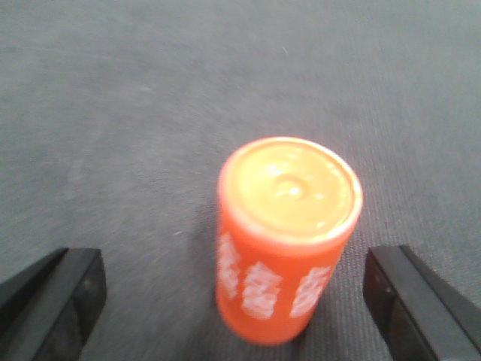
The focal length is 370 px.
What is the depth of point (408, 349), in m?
0.082
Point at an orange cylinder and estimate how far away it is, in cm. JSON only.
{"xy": [282, 241], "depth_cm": 10.8}
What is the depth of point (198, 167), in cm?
21.7
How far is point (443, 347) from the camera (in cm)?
7.2
